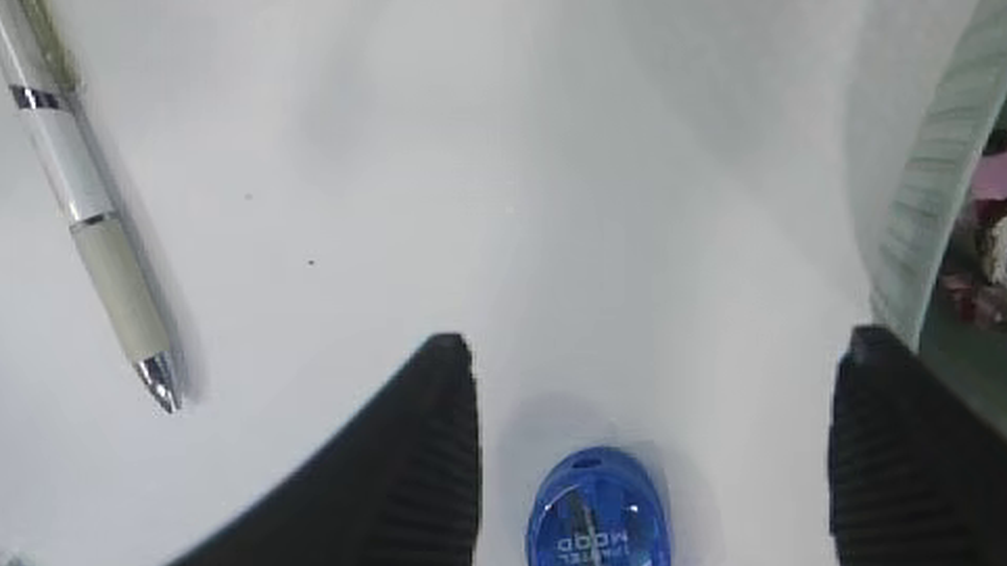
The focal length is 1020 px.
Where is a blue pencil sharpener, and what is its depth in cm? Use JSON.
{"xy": [600, 544], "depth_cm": 26.2}
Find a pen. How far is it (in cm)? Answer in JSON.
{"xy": [42, 84], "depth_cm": 27.2}
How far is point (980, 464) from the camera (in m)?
0.087
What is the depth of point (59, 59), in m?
0.278
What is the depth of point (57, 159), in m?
0.271
